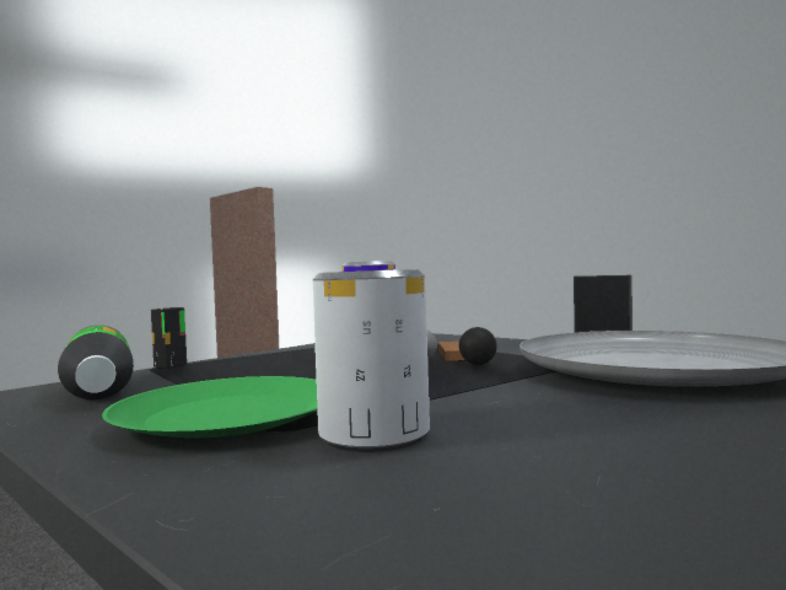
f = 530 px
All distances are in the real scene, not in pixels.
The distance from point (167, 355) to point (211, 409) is 10.3 inches.
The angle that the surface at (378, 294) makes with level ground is 90 deg.
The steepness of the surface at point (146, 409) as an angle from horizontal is 21 deg.
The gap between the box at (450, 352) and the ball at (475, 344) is 0.4 inches.
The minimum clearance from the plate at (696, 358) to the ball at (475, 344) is 1.0 inches.
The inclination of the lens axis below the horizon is 2 deg.
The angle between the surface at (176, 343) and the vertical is 0 deg.
